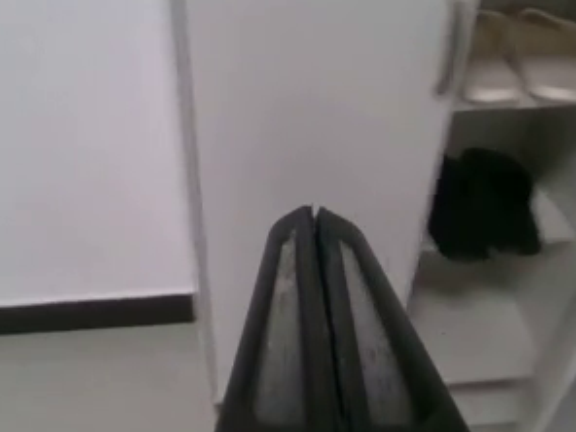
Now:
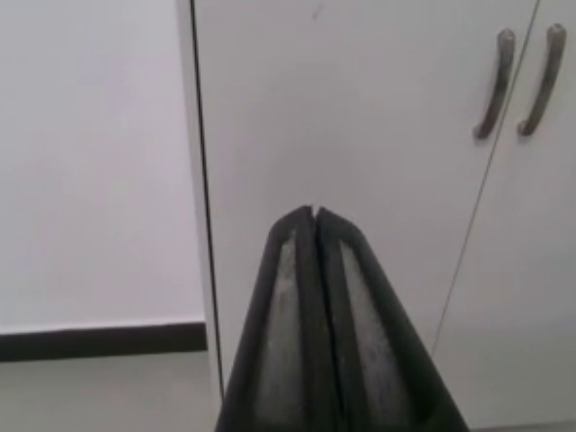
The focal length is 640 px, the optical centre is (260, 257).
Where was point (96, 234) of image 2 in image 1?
[90, 206]
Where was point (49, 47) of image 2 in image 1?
[45, 25]
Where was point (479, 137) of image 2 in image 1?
[438, 93]
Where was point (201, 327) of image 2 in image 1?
[189, 298]
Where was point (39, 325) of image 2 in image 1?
[37, 298]
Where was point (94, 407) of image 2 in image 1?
[90, 375]
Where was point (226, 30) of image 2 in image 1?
out of view
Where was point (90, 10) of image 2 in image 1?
out of view
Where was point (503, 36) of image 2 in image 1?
out of view
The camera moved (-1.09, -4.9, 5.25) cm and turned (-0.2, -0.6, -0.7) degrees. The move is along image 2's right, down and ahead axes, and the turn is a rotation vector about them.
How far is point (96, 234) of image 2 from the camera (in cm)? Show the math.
Match in image 1: (90, 206)
Lens distortion: small
Corrected for the turn = (90, 206) rotated by (0.2, 0.6, 0.7) degrees = (98, 202)
Parallax in y = 202 − 234 = -32 px
Pixels from centre = 202 − 257 = -55 px
Depth = (focal length × move down − pixels from centre × move ahead) / parallax = (640 × (-4.9) − (-55) × 5.25) / (-32) = (-3136 − (-288.75)) / (-32) = -2847.25 / (-32) = 89.0 cm
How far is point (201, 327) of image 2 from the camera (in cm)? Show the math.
Match in image 1: (189, 298)
Lens distortion: small
Corrected for the turn = (189, 298) rotated by (0.2, 0.6, 0.7) degrees = (195, 295)
Parallax in y = 295 − 327 = -32 px
Pixels from centre = 295 − 257 = 38 px
Depth = (focal length × move down − pixels from centre × move ahead) / parallax = (640 × (-4.9) − 38 × 5.25) / (-32) = (-3136 − 199.5) / (-32) = -3335.5 / (-32) = 104.2 cm
